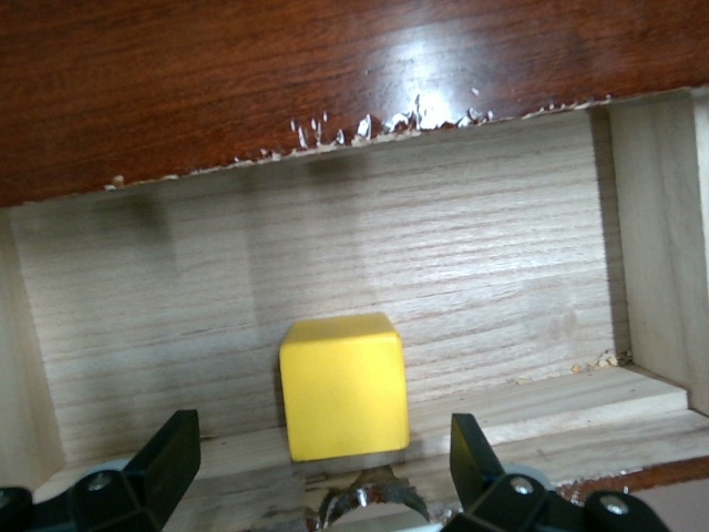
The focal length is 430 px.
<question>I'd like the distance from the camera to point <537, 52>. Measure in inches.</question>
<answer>Approximately 5.3 in.</answer>
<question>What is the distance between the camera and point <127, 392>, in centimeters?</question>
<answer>Approximately 22.1 cm.</answer>
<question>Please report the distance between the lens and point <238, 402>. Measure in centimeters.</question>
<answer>Approximately 22.4 cm.</answer>
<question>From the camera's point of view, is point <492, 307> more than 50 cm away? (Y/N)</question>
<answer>N.</answer>
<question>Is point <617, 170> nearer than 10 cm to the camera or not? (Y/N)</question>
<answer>N.</answer>
